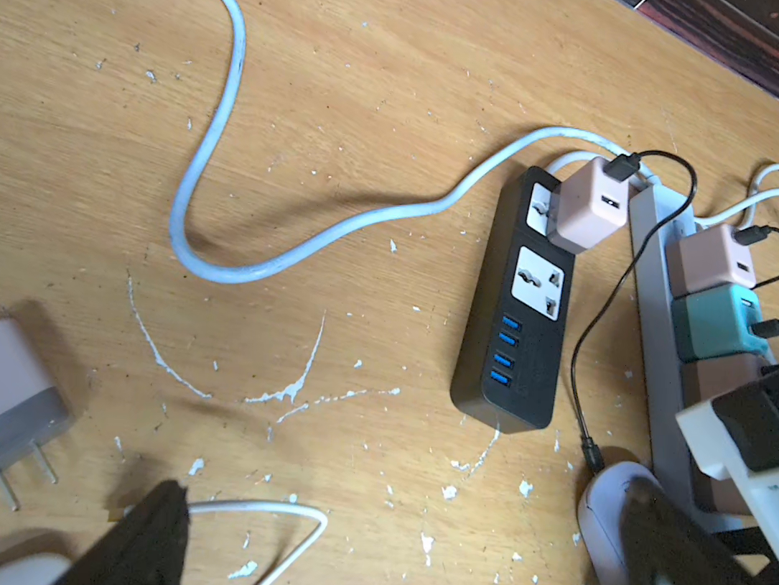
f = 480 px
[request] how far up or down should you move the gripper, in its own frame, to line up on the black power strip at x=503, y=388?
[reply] down: 10.0 cm
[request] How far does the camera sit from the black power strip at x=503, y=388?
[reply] 25.8 cm
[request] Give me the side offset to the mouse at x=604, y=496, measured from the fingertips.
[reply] right: 12.0 cm
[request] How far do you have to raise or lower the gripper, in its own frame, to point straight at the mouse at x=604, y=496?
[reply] down: 16.4 cm
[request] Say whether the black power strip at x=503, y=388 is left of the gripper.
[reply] no
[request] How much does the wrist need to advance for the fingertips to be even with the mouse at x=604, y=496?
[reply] 11.9 cm
